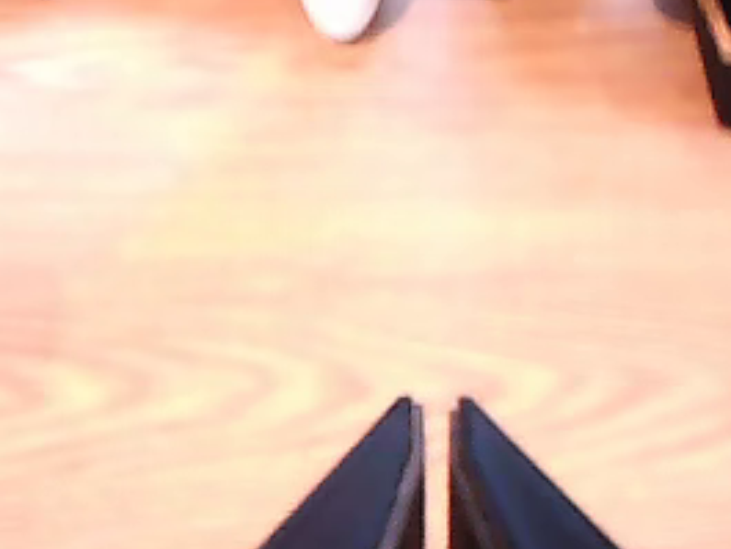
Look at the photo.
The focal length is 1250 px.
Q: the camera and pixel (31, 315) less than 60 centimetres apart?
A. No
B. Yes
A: B.
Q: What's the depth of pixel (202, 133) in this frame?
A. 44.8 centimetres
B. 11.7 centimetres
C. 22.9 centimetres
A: A.
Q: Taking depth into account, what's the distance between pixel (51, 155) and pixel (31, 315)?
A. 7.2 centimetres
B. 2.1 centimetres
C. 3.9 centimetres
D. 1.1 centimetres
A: A.
